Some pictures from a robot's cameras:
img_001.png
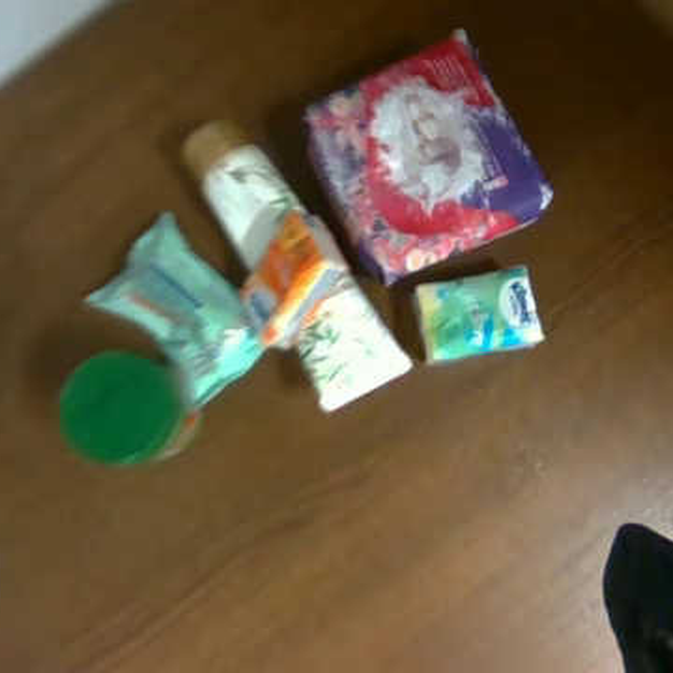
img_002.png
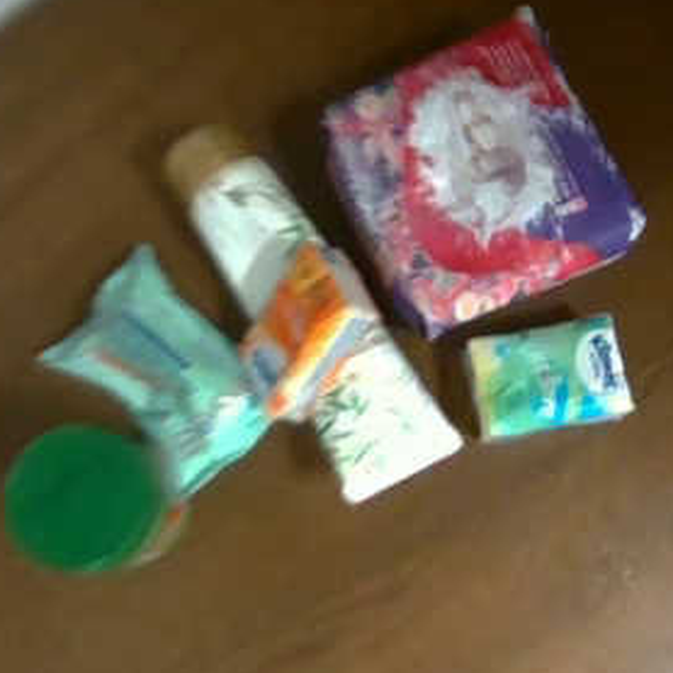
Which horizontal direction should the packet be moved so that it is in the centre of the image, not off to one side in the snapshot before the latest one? right
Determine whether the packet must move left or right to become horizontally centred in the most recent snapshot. right
